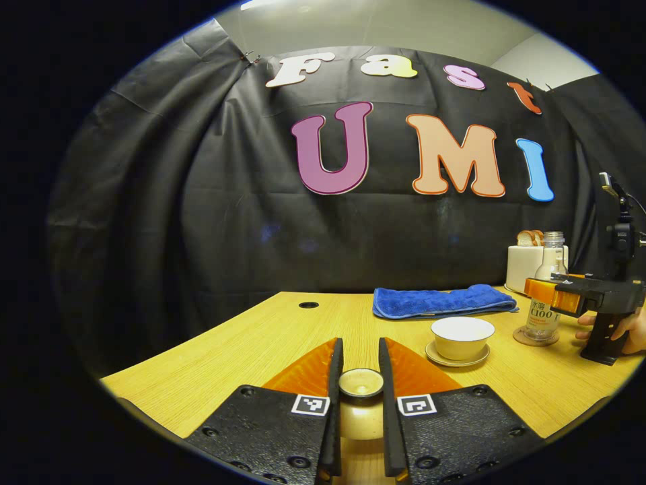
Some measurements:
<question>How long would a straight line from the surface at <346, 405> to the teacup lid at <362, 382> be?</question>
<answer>1.8 centimetres</answer>
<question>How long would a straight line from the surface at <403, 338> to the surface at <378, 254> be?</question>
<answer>33.9 centimetres</answer>
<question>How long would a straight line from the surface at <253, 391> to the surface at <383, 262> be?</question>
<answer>58.0 centimetres</answer>
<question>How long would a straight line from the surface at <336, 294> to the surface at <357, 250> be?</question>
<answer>16.6 centimetres</answer>
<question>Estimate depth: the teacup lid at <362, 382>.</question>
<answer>8.8 centimetres</answer>
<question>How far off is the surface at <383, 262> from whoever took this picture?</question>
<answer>60.9 centimetres</answer>
